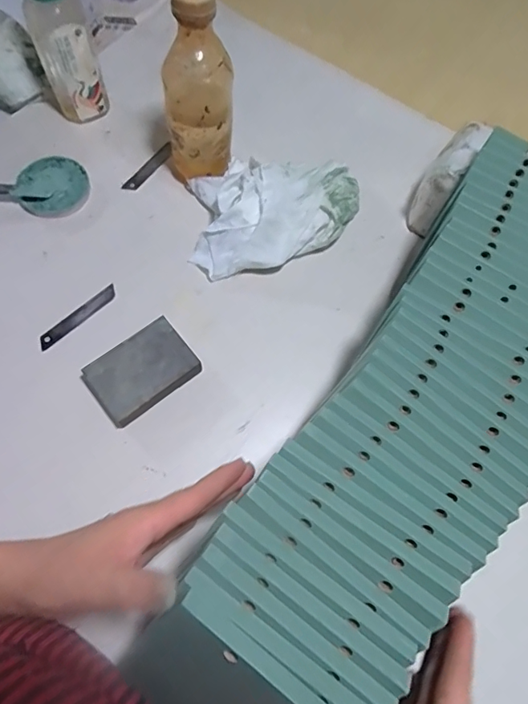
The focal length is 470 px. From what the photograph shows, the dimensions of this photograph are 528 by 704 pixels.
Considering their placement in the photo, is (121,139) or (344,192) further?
(121,139)

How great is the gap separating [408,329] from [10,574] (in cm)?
30.9

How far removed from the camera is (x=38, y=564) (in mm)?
274

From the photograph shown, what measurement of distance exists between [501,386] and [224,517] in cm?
23.0

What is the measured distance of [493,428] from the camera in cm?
34.6

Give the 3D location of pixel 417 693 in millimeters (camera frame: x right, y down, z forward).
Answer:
(104, 230, 314)

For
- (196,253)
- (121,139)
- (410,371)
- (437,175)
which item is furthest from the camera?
(121,139)

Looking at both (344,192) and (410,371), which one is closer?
(410,371)

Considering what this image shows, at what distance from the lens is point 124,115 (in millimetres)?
630

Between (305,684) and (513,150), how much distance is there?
0.47 metres

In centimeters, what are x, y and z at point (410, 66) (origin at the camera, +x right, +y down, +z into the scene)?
(22.2, -43.2, 70.6)

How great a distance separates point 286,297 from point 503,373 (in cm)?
24.6

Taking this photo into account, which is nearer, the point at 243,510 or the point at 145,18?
the point at 243,510

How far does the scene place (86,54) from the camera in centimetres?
53.9

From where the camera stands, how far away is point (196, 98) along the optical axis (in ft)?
1.53

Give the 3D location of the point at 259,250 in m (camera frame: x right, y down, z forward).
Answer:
(-0.005, -0.113, 0.517)

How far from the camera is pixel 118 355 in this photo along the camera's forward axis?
468 millimetres

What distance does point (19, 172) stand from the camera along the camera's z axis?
57.0 cm

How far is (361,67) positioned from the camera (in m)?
0.69

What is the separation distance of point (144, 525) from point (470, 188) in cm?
39.2

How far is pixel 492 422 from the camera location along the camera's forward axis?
347mm

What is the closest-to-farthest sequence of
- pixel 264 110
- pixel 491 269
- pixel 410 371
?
pixel 410 371 < pixel 491 269 < pixel 264 110

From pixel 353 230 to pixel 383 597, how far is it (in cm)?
41.0
